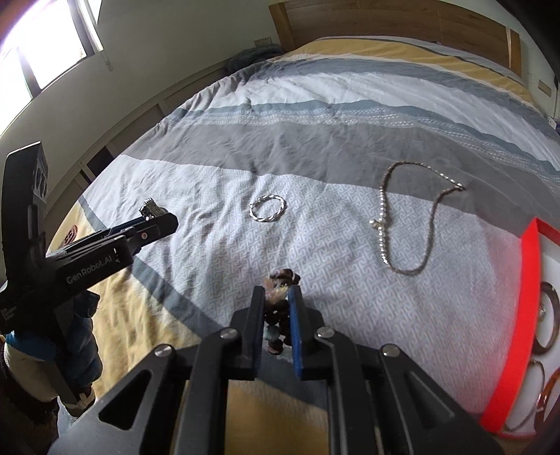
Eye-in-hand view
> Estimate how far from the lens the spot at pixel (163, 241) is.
About 247 millimetres
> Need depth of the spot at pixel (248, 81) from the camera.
About 756 millimetres
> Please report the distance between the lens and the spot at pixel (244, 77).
About 783 millimetres
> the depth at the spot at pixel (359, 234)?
About 181 millimetres
